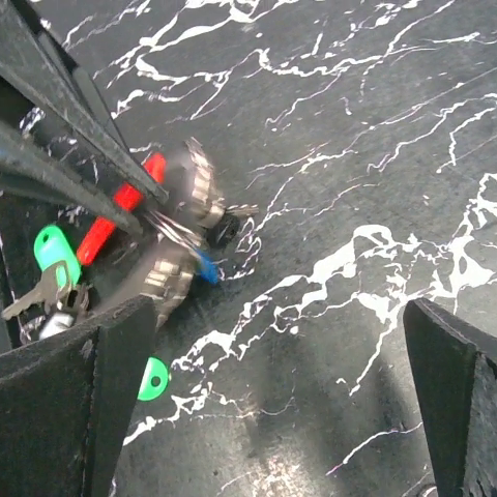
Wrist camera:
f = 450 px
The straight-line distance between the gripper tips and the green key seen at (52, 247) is 181 millimetres.
